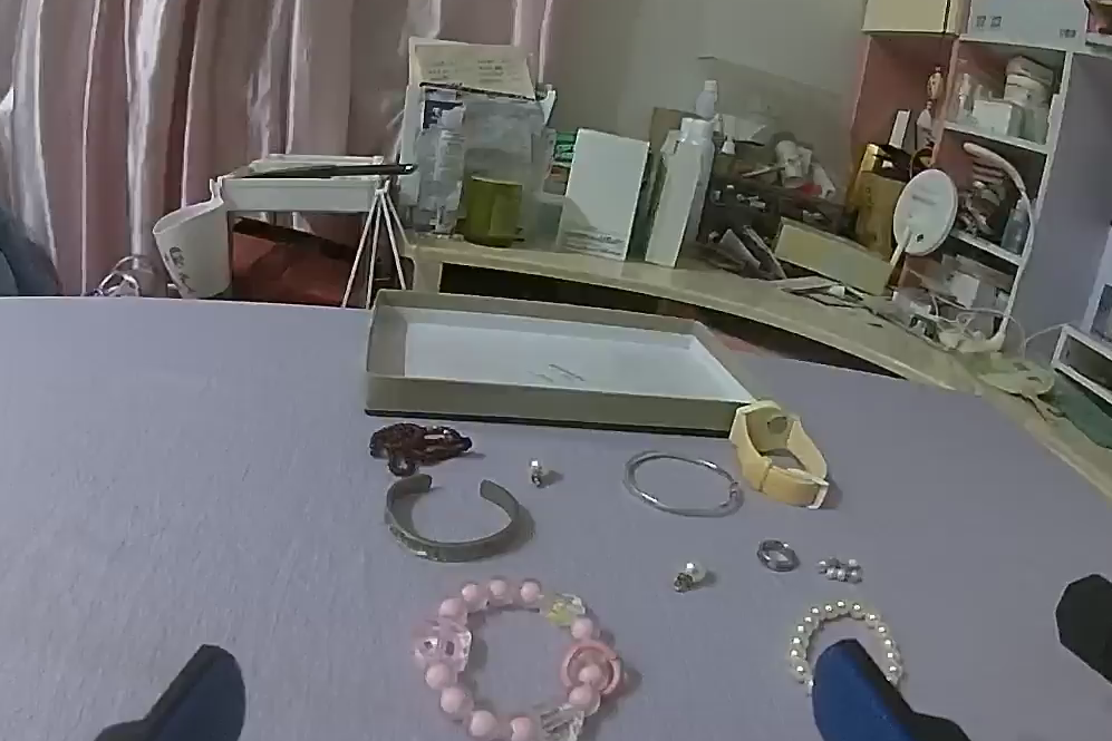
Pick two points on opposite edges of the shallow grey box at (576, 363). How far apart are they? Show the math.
Real size ≈ 30.3 cm
Edge pixels: (367, 351), (739, 374)
Size in pixels = √((739 − 367)² + (374 − 351)²) = 373 px
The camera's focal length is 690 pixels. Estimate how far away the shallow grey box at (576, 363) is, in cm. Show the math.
Distance = focal length × real size / size in pixels = 690 × 30.3 / 373 = 56.1 cm
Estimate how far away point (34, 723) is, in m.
0.186
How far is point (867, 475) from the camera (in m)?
0.462
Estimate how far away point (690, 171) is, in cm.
94.7
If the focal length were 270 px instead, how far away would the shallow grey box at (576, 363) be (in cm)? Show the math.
Distance = focal length × real size / size in pixels = 270 × 30.3 / 373 = 21.9 cm
